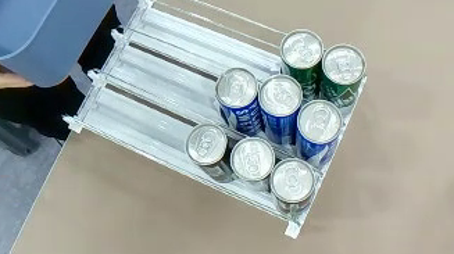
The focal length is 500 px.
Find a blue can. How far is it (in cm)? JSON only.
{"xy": [318, 117], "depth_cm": 55.8}
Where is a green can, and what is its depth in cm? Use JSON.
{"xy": [343, 60], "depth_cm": 57.4}
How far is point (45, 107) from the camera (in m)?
0.94
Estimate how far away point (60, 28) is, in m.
0.49
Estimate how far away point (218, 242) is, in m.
0.68
